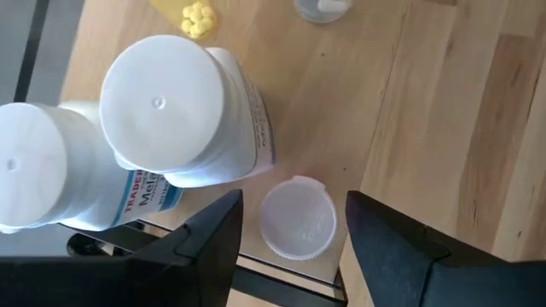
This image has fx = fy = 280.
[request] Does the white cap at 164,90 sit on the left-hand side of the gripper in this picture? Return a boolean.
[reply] true
